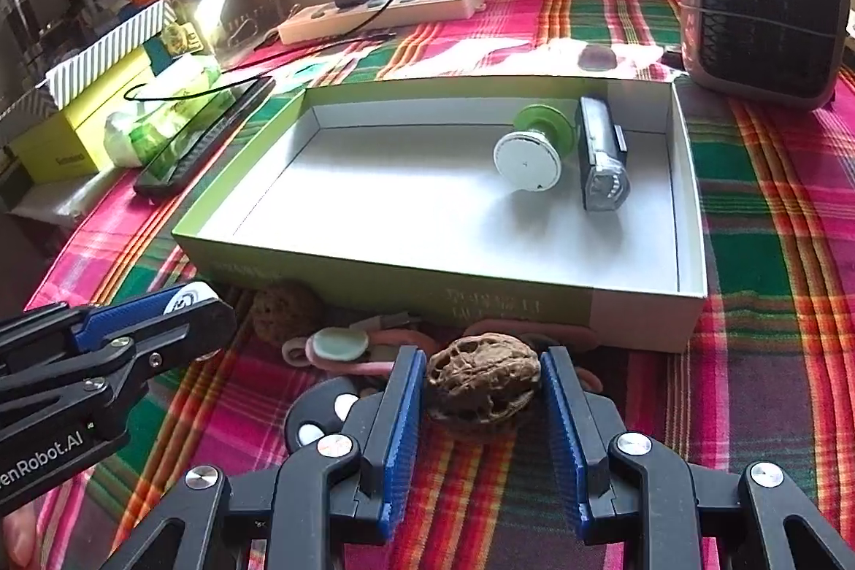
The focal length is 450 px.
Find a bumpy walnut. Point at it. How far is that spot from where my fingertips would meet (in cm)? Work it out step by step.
Where the fingertips would meet: pixel (481, 370), depth ≈ 12.9 cm
Bumpy walnut: pixel (482, 381), depth ≈ 10.5 cm
Ahead = object depth - fingertip depth = 10.5 - 12.9 = -2.4 cm
Right of the fingertips ≈ 0.0 cm
Down from the fingertips ≈ -0.4 cm
Total distance = sqrt(ahead^2 + right^2 + down^2) = sqrt((-2.4)^2 + 0.0^2 + (-0.4)^2) = 2.4 cm
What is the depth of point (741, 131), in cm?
23.7
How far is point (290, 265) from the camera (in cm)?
17.3
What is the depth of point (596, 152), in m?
0.192
